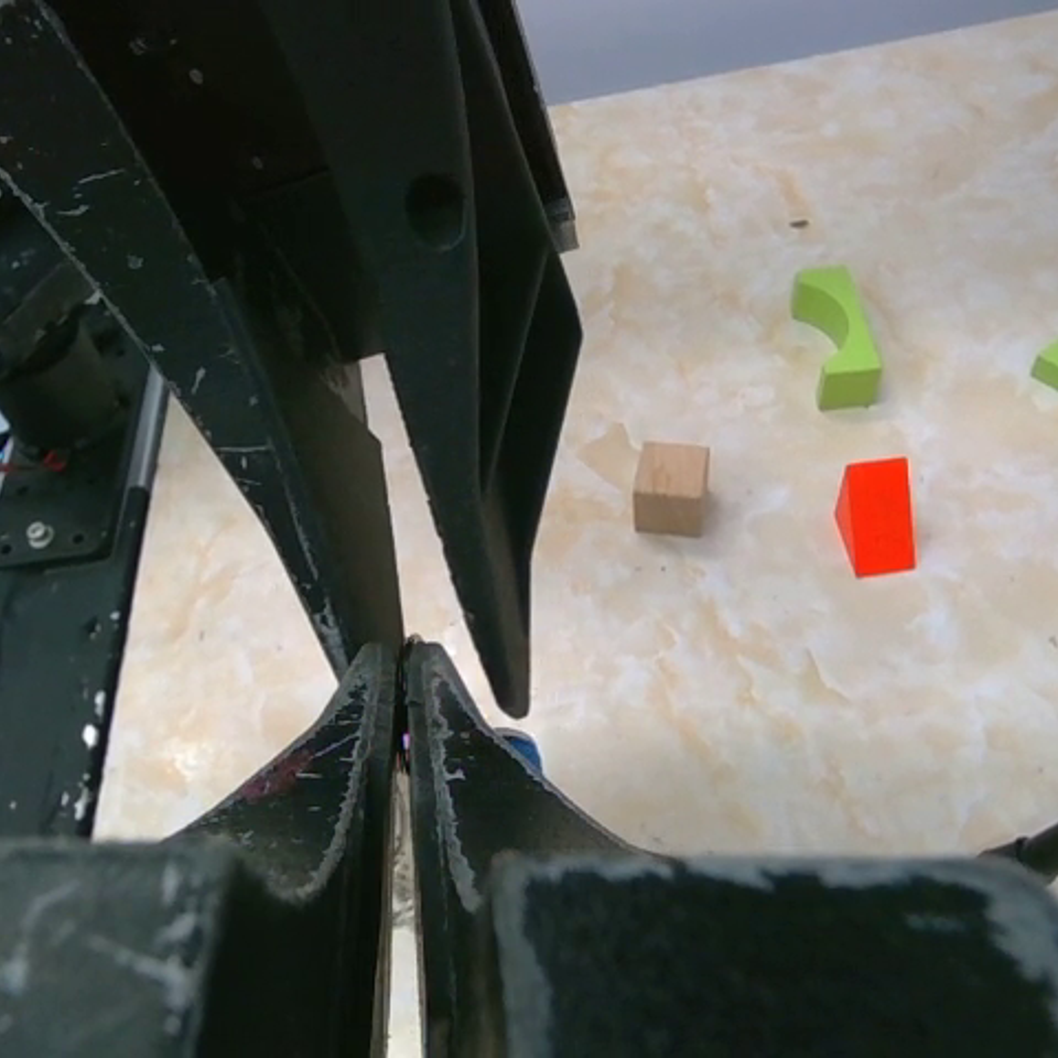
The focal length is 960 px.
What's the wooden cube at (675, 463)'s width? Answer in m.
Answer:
0.030 meters.
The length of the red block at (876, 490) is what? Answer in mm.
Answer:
48 millimeters.
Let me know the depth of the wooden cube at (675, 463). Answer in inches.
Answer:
16.6 inches.
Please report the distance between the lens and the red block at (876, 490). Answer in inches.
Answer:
15.7 inches.
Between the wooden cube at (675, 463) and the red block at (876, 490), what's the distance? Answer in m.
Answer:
0.083 meters.
